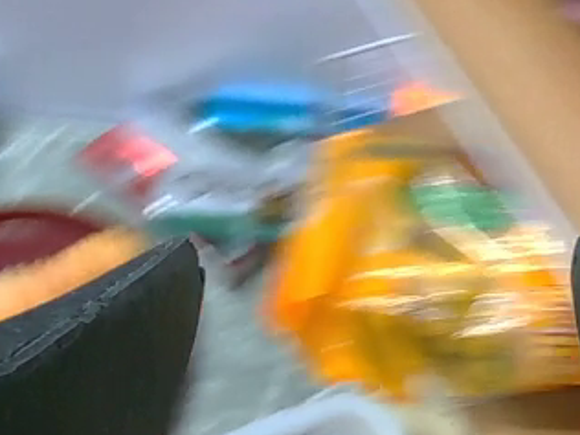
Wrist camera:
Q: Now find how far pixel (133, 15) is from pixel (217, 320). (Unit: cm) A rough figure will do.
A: 28 cm
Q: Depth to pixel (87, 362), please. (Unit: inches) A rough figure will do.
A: 4 in
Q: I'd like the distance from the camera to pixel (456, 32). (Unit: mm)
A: 275 mm
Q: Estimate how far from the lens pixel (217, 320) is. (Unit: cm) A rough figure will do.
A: 67 cm
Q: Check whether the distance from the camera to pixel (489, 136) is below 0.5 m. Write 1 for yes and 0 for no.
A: 1
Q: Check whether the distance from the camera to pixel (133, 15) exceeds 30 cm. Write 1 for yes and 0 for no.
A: 1
